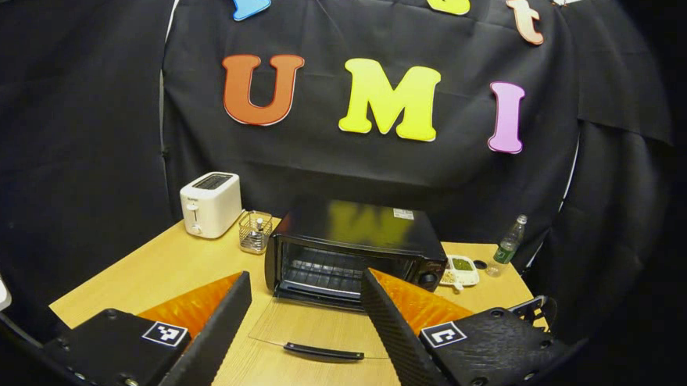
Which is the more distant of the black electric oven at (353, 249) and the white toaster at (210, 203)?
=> My answer is the white toaster.
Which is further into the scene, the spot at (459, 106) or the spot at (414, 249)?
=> The spot at (459, 106) is farther.
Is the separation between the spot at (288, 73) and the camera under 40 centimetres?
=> no
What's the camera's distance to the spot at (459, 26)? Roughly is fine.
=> I'd estimate 66 centimetres.
